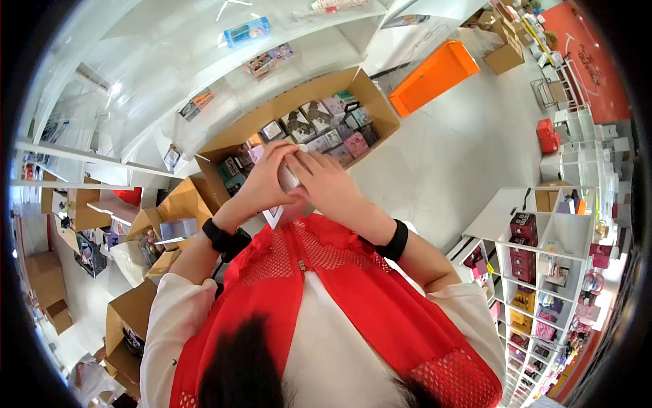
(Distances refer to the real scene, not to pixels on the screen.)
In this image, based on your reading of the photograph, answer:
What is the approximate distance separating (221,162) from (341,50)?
32.09 inches

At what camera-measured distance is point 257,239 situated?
40.7cm

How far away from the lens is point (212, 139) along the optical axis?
730mm

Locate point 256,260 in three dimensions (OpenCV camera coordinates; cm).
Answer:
(-13.2, 10.5, 35.9)

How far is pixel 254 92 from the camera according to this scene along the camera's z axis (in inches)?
31.68

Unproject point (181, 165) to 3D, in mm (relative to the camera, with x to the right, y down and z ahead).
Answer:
(-653, -167, 751)

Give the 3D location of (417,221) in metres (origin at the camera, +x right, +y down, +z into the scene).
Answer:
(0.669, 0.136, 1.469)

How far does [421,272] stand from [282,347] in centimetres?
26.6

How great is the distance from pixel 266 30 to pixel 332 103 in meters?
0.571

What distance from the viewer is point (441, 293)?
0.830ft

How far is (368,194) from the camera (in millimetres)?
1428

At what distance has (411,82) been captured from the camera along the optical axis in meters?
1.138

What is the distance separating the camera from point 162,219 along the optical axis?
866mm

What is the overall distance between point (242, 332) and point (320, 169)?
0.248 metres

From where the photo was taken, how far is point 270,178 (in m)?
0.322

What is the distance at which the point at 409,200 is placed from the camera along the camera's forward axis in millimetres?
1469
